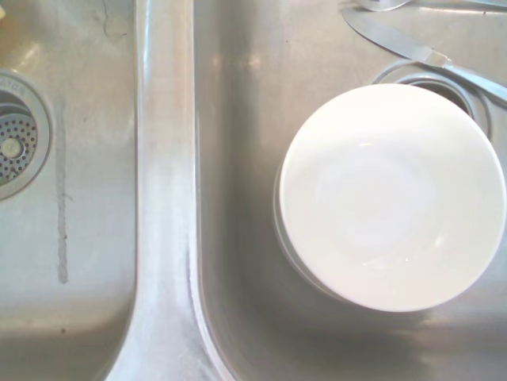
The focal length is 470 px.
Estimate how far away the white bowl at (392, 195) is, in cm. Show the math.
True size ≈ 15.9 cm
Edge pixels: (293, 139), (493, 256)
Size in pixels = √((493 − 293)² + (256 − 139)²) = 232 px
Distance from the camera = focal length × true size / size in pixels = 470 × 15.9 / 232 = 32.2 cm
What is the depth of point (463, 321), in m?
0.43
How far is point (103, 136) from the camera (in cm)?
43.8
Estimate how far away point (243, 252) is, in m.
0.43
